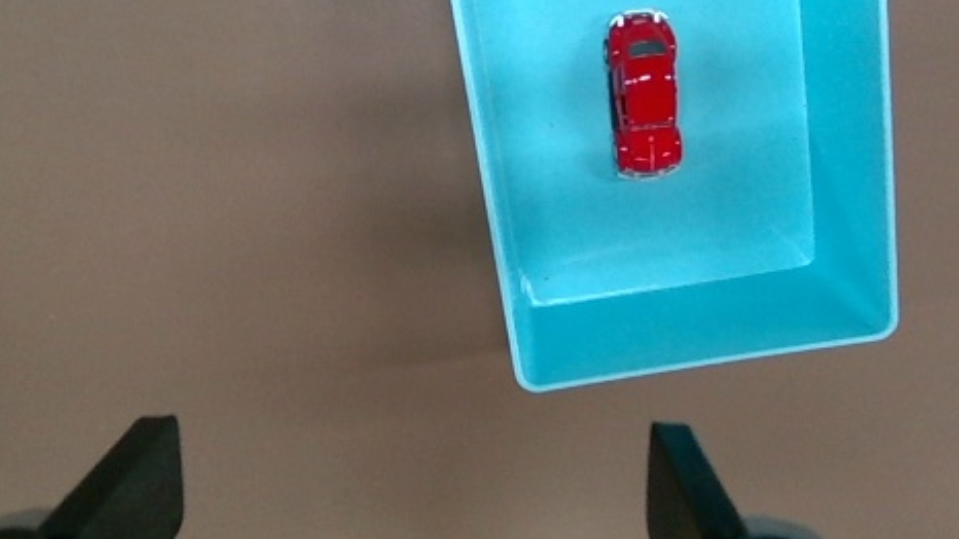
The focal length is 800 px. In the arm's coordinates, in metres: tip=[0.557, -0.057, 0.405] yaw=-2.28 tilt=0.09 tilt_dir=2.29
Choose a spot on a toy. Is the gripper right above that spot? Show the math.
Toy: pixel (643, 97)
Spot straight below the gripper: (460, 118)
Gap right in the image ≈ 0.120 m
Gap up in the image ≈ 0.020 m
Image right, in the arm's axes = (cos(yaw), sin(yaw)) = (cos(-2.28), sin(-2.28)) = (-0.651, -0.759)
Image up, in the arm's axes = (-sin(yaw), cos(yaw)) = (0.759, -0.651)
Move = gap right × image right + gap up × image up = 0.120 × (-0.651, -0.759) + 0.020 × (0.759, -0.651) = (-0.063, -0.104) m
Target = tip + move = (0.557, -0.057) + (-0.063, -0.104) = (0.494, -0.161) m
Distance to move = √((-0.063)² + (-0.104)²) = 0.122 m
Lined up (within 0.02 m)? 0.122 ≥ 0.02, so no
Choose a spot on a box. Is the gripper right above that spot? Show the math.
Box: pixel (706, 326)
Spot straight below the gripper: (460, 118)
Gap right in the image ≈ 0.165 m
Gap up in the image ≈ -0.132 m
Image right, in the arm's axes = (cos(yaw), sin(yaw)) = (cos(-2.28), sin(-2.28)) = (-0.651, -0.759)
Image up, in the arm's axes = (-sin(yaw), cos(yaw)) = (0.759, -0.651)
Move = gap right × image right + gap up × image up = 0.165 × (-0.651, -0.759) + (-0.132) × (0.759, -0.651) = (-0.208, -0.039) m
Target = tip + move = (0.557, -0.057) + (-0.208, -0.039) = (0.349, -0.096) m
Distance to move = √((-0.208)² + (-0.039)²) = 0.212 m
Lined up (within 0.02 m)? 0.212 ≥ 0.02, so no
